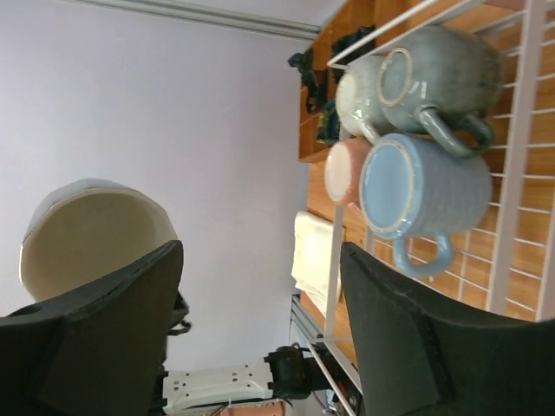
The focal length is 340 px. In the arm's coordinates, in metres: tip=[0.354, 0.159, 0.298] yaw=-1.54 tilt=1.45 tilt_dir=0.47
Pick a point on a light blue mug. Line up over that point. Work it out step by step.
Light blue mug: pixel (421, 191)
Spot straight below the gripper: right of the image
Offset right in the image ≈ -0.080 m
Offset up in the image ≈ 0.063 m
Image right, in the arm's axes = (cos(yaw), sin(yaw)) = (cos(-1.54), sin(-1.54)) = (0.031, -1.000)
Image up, in the arm's axes = (-sin(yaw), cos(yaw)) = (1.000, 0.031)
Move = offset right * image right + offset up * image up = -0.080 * (0.031, -1.000) + 0.063 * (1.000, 0.031) = (0.061, 0.082) m
Goal = tip + move = (0.354, 0.159) + (0.061, 0.082) = (0.415, 0.241) m
Length of the move = sqrt(0.061^2 + 0.082^2) = 0.102 m
Lined up to begin with (within 0.02 m)? 0.102 >= 0.02, so no
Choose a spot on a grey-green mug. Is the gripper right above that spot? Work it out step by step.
Grey-green mug: pixel (440, 81)
Spot straight below the gripper: right of the image
Offset right in the image ≈ -0.049 m
Offset up in the image ≈ 0.150 m
Image right, in the arm's axes = (cos(yaw), sin(yaw)) = (cos(-1.54), sin(-1.54)) = (0.031, -1.000)
Image up, in the arm's axes = (-sin(yaw), cos(yaw)) = (1.000, 0.031)
Move = offset right * image right + offset up * image up = -0.049 * (0.031, -1.000) + 0.150 * (1.000, 0.031) = (0.148, 0.054) m
Goal = tip + move = (0.354, 0.159) + (0.148, 0.054) = (0.502, 0.213) m
Length of the move = sqrt(0.148^2 + 0.054^2) = 0.158 m
Lined up (within 0.02 m)? 0.158 >= 0.02, so no
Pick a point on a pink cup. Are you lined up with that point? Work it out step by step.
Pink cup: pixel (345, 159)
Spot straight below the gripper: right of the image
Offset right in the image ≈ -0.188 m
Offset up in the image ≈ 0.133 m
Image right, in the arm's axes = (cos(yaw), sin(yaw)) = (cos(-1.54), sin(-1.54)) = (0.031, -1.000)
Image up, in the arm's axes = (-sin(yaw), cos(yaw)) = (1.000, 0.031)
Move = offset right * image right + offset up * image up = -0.188 * (0.031, -1.000) + 0.133 * (1.000, 0.031) = (0.127, 0.192) m
Goal = tip + move = (0.354, 0.159) + (0.127, 0.192) = (0.481, 0.351) m
Length of the move = sqrt(0.127^2 + 0.192^2) = 0.230 m
Lined up (within 0.02 m)? 0.230 >= 0.02, so no
